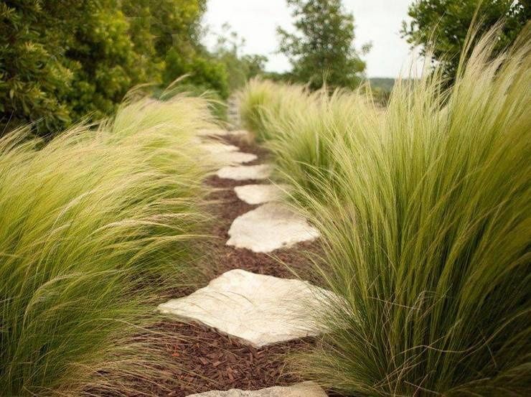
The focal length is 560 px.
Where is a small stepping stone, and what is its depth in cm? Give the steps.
Location: (253, 306)
Edge pixels: (158, 305), (322, 306)
Span in pixels = √((322 − 158)² + (306 − 305)²) = 164 px
Real span ≈ 43.4 cm
Depth = focal length × real span ÷ span in pixels = 560 × 43.4 ÷ 164 = 148.2 cm
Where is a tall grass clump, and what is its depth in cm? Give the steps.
Location: (431, 237)
Edge pixels: (400, 393), (483, 36)
Span in pixels = √((483 − 400)² + (393 − 36)²) = 367 px
Real span ≈ 72.5 cm
Depth = focal length × real span ÷ span in pixels = 560 × 72.5 ÷ 367 = 110.6 cm
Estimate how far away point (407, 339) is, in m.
1.118
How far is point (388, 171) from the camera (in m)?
1.216
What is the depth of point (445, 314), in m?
1.097
